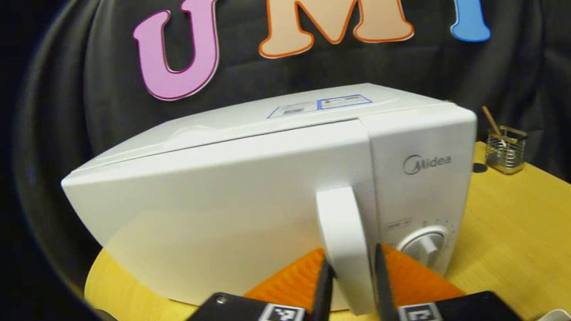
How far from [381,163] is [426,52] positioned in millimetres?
504

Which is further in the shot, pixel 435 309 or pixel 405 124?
pixel 405 124

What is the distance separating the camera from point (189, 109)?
53.9 cm

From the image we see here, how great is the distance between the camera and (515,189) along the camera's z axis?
272mm

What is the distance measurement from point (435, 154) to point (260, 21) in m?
0.491

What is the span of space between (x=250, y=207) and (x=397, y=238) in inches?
4.07

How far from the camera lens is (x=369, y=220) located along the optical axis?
13.1 centimetres

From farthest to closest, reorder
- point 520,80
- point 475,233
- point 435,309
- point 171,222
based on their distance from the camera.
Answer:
point 520,80
point 475,233
point 171,222
point 435,309

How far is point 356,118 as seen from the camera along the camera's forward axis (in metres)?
0.123

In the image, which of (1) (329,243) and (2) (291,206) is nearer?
(1) (329,243)

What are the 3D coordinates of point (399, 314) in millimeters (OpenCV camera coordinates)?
(36, 69, 61)

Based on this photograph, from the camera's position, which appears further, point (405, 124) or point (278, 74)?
point (278, 74)

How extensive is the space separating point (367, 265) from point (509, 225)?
32.3cm

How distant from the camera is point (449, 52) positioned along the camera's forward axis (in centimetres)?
40.1

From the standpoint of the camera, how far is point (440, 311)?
0.053m

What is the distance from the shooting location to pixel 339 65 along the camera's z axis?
1.500 feet

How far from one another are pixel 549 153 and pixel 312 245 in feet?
3.140

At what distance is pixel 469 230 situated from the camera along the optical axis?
0.821 feet

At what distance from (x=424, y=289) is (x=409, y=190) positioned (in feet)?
0.224

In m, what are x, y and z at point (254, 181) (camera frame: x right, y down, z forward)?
(-0.018, 0.013, 0.125)

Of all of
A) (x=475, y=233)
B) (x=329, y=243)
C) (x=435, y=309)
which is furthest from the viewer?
(x=475, y=233)

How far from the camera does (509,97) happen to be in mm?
413

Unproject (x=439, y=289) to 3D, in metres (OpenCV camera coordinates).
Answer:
(0.064, 0.071, 0.072)
